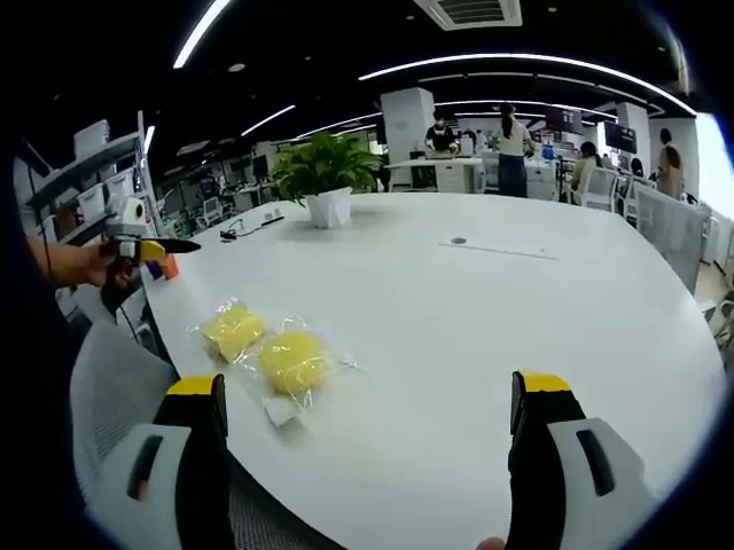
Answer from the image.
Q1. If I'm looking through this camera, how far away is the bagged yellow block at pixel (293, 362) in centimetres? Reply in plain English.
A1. I'd say 24.8 cm.

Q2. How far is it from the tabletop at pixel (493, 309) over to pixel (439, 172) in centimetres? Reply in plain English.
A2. 299.3 cm or so.

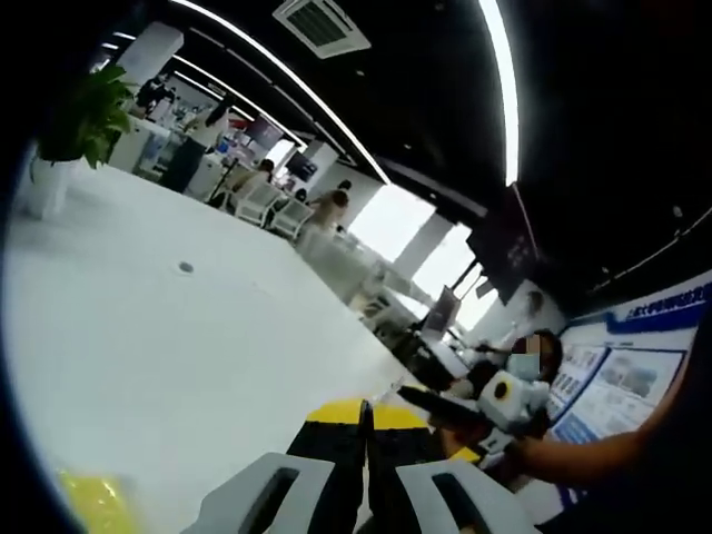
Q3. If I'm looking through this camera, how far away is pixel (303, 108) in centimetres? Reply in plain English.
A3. I'd say 397.6 cm.

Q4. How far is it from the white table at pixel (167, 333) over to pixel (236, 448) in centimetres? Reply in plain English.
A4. 20.4 cm or so.

